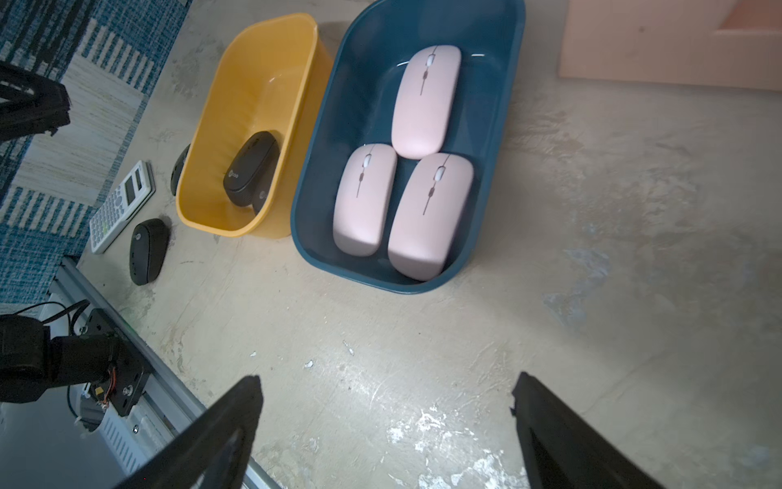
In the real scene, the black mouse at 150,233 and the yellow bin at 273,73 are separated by 29 centimeters, point to point.
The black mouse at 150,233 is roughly 5 centimeters across.
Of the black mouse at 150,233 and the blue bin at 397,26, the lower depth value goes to the blue bin.
